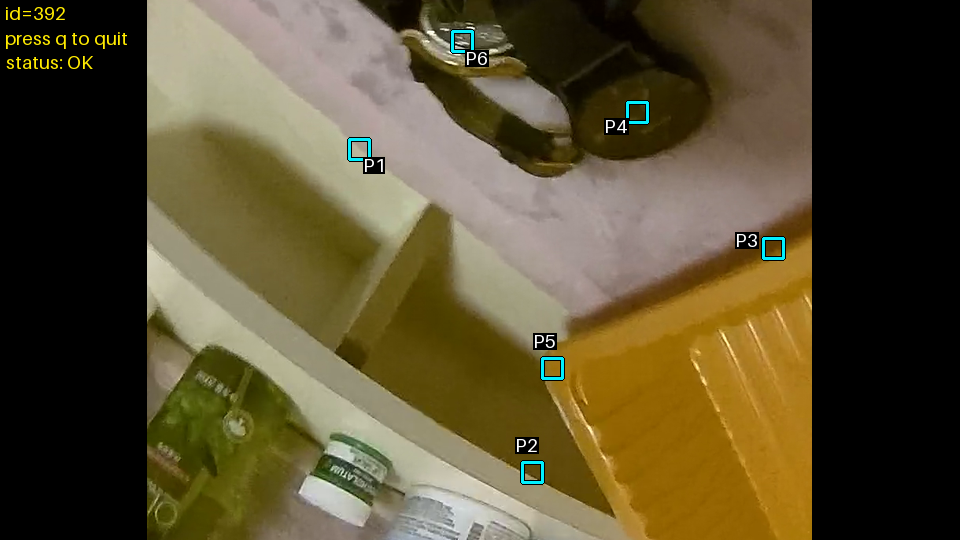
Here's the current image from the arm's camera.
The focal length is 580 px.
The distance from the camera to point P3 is 19 cm.
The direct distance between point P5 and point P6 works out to 14 cm.
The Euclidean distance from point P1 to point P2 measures 19 cm.
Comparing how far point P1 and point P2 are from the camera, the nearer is point P1.
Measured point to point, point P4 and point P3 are 8 cm apart.
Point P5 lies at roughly 23 cm from the camera.
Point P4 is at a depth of 15 cm.
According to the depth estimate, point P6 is 15 cm from the camera.
